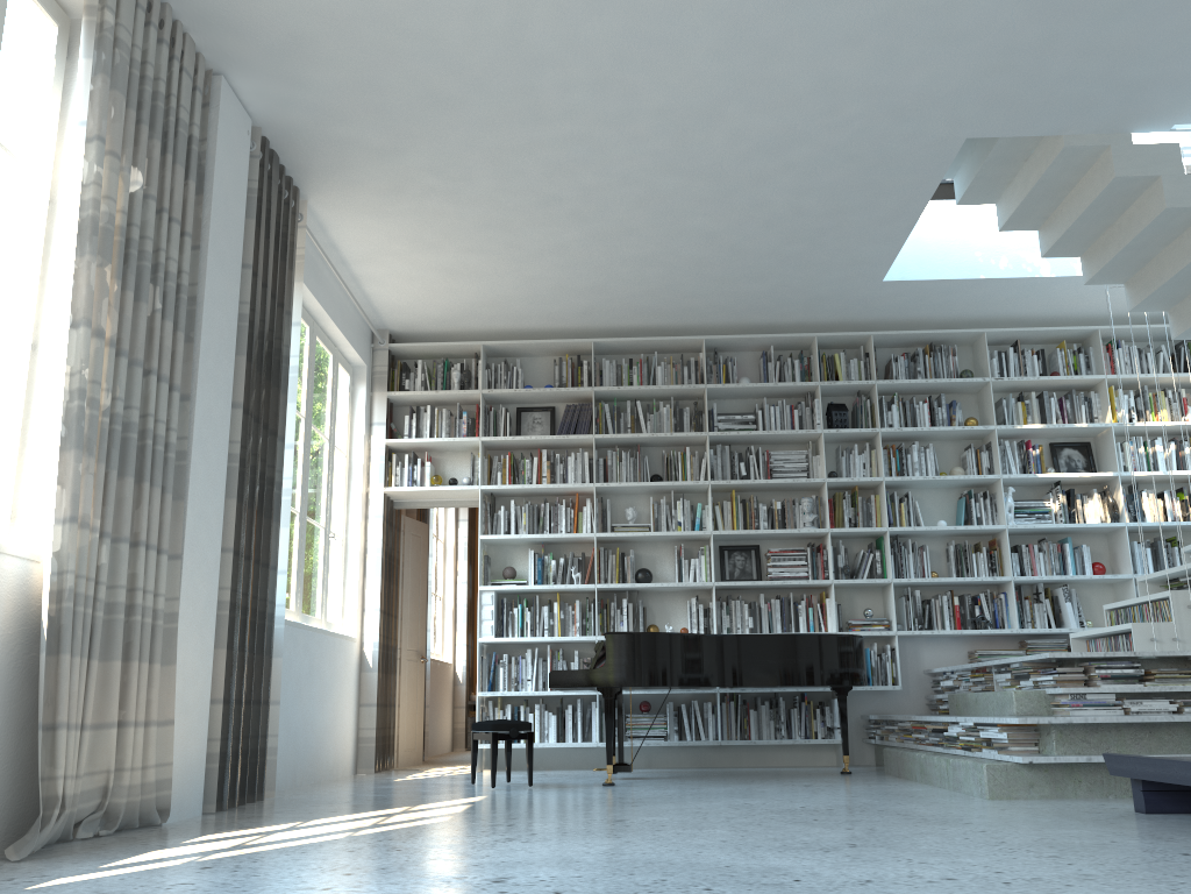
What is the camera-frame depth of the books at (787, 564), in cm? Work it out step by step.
Edge pixels: (767, 566), (807, 563)
Actual size parallel to the image plane ~ 29.2 cm
Apparent size = sqrt((807 - 767)**2 + (566 - 563)**2) = 40 px
Focal length ~ 1030 px
Distance = focal length * actual size / apparent size = 1030 * 29.2 / 40 = 751.9 cm
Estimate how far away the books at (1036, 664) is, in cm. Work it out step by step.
Edge pixels: (1009, 668), (1057, 664)
Actual size parallel to the image plane ~ 26.5 cm
Apparent size = sqrt((1057 - 1009)**2 + (668 - 664)**2) = 48 px
Distance = focal length * actual size / apparent size = 1030 * 26.5 / 48 = 568.6 cm
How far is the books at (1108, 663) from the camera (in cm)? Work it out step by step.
Edge pixels: (1082, 665), (1141, 664)
Actual size parallel to the image plane ~ 30.5 cm
Apparent size = sqrt((1141 - 1082)**2 + (665 - 664)**2) = 59 px
Distance = focal length * actual size / apparent size = 1030 * 30.5 / 59 = 532.5 cm
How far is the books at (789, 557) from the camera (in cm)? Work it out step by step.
Edge pixels: (766, 557), (807, 556)
Actual size parallel to the image plane ~ 29.8 cm
Apparent size = sqrt((807 - 766)**2 + (557 - 556)**2) = 41 px
Distance = focal length * actual size / apparent size = 1030 * 29.8 / 41 = 748.6 cm
